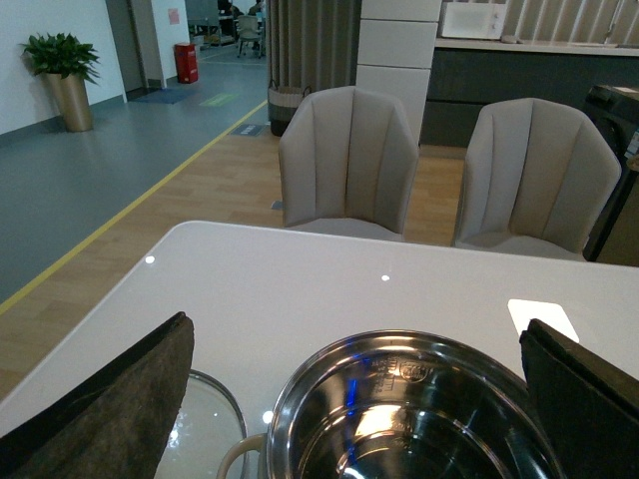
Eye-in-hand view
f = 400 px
Compute the depth of point (359, 376) in camera coordinates. -> 15.0 inches
What's the depth to point (374, 116)? -> 52.1 inches
How far back from point (22, 433) is point (439, 343) along the optical axis? -> 12.7 inches
What's the z-distance of point (505, 387) from the camera? -> 13.8 inches
Is point (548, 159) less than 70 inches from the camera? -> Yep
Range to point (388, 158)? -> 53.1 inches
